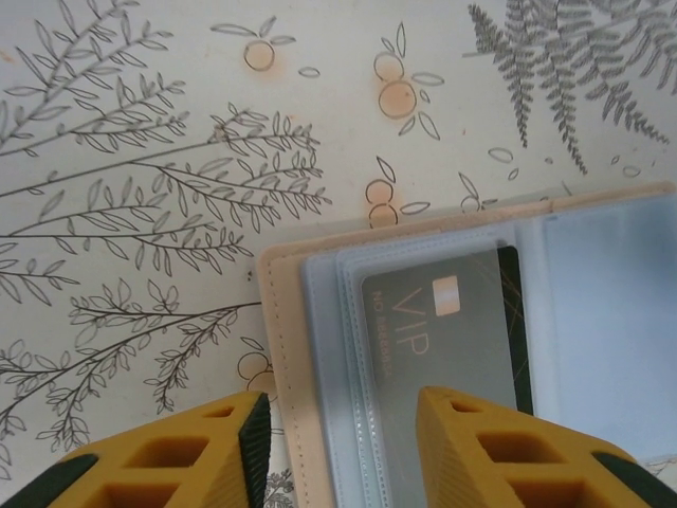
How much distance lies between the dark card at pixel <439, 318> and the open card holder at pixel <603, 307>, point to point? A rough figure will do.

68 mm

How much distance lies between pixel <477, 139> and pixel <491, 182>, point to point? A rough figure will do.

15 mm

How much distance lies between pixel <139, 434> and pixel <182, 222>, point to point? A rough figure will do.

58 mm

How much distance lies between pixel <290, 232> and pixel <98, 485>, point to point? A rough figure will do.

78 mm

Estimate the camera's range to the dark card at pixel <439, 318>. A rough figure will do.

133 mm

